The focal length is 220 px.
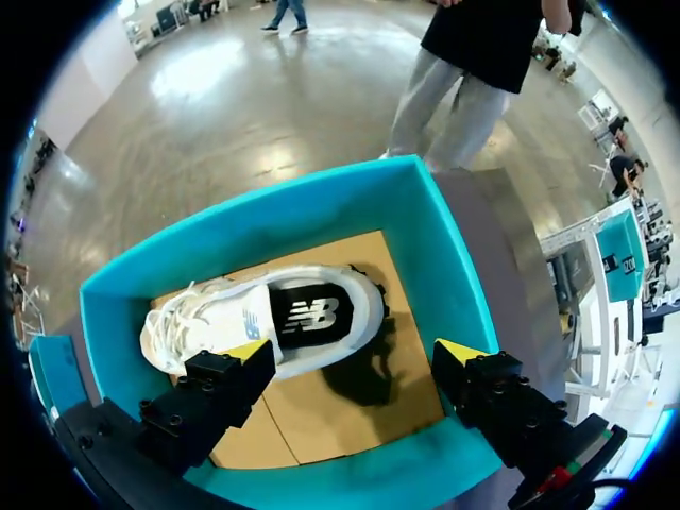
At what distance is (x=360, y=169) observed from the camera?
0.484 feet

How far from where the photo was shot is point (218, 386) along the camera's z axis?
61 millimetres

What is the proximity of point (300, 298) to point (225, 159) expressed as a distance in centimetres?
138.3

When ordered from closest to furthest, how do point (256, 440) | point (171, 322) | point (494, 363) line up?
1. point (494, 363)
2. point (171, 322)
3. point (256, 440)

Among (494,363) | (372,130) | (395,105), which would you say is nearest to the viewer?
(494,363)

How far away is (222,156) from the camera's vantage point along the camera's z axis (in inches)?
45.12

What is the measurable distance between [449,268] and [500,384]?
0.110 meters

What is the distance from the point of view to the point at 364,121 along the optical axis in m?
1.323

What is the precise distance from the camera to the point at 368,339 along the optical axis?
153 millimetres

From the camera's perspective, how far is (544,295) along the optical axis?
0.307 m

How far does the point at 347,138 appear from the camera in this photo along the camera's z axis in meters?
1.266

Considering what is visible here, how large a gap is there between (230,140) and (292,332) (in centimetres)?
153.0

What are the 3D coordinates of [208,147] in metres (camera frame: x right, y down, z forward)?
(-1.008, -0.786, 1.153)

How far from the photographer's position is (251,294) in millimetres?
157

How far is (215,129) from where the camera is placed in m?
1.193

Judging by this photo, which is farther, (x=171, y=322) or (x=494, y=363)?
(x=171, y=322)

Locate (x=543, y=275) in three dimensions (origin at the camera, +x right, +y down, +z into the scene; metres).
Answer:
(0.362, 0.028, 0.316)

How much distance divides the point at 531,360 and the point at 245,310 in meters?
0.438

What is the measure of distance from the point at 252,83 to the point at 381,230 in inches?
82.07

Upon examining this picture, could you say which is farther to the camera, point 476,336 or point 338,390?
point 338,390

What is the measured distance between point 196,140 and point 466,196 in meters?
1.767

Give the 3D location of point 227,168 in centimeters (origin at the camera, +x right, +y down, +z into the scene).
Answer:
(-78.0, -57.0, 113.0)

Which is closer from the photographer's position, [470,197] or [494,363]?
[494,363]
